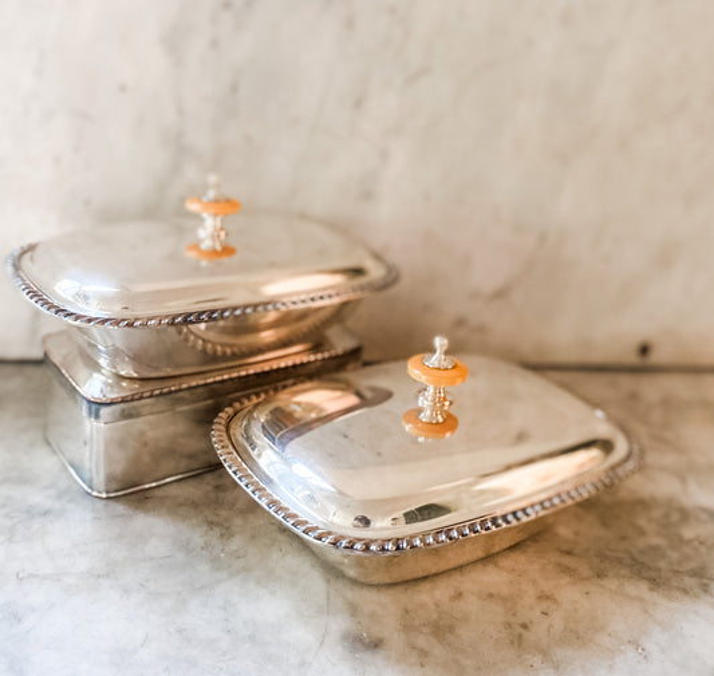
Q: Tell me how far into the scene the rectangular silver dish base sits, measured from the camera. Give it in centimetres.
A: 82.9 centimeters
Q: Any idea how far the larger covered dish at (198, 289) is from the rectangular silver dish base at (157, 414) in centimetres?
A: 9.0 centimeters
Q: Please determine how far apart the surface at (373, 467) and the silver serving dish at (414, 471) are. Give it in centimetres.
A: 2.6 centimeters
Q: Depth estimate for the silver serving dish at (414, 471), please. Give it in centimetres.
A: 76.6 centimeters
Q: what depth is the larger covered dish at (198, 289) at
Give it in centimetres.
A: 81.1 centimeters
